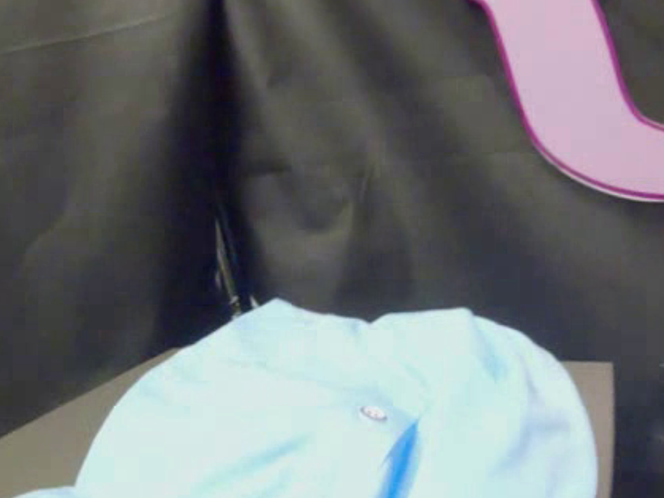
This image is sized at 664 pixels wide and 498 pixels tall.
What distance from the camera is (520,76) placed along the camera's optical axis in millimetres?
438

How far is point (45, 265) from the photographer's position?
402 mm

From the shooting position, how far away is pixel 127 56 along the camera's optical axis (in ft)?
1.483

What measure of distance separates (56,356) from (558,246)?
48.2 cm

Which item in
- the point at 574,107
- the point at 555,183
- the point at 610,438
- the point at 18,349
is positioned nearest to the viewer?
the point at 610,438

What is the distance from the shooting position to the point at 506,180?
0.487m

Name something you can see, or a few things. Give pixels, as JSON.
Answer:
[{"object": "blue shirt", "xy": [324, 470]}]

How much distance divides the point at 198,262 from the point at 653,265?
453 mm

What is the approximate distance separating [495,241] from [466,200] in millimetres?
55

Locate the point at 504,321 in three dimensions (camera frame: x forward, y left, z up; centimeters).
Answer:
(52.7, -18.4, -8.1)

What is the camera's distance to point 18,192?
38.6 centimetres

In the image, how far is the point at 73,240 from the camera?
0.421 metres

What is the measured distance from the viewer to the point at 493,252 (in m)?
0.515

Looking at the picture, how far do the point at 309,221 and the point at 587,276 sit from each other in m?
0.300

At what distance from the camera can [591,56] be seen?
0.392 meters

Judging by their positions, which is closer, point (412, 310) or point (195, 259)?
point (195, 259)

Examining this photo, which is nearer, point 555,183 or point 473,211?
point 555,183

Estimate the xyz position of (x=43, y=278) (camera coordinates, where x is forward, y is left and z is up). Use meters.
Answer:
(0.401, 0.247, -0.018)
